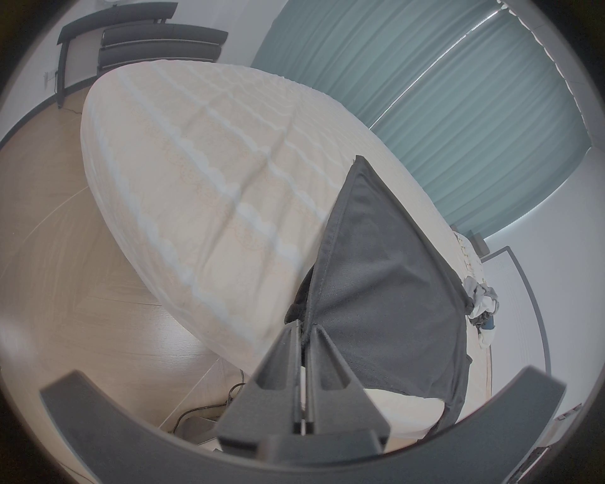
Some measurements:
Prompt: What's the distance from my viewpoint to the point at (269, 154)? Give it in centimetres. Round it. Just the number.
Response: 19

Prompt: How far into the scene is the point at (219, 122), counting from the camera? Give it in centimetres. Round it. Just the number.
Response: 17

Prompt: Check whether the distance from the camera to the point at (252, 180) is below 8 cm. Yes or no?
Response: no

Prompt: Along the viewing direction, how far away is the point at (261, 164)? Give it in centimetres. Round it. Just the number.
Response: 18

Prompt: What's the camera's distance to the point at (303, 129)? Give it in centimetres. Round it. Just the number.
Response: 30

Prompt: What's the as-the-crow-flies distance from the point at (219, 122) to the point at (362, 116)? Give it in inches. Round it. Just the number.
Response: 64

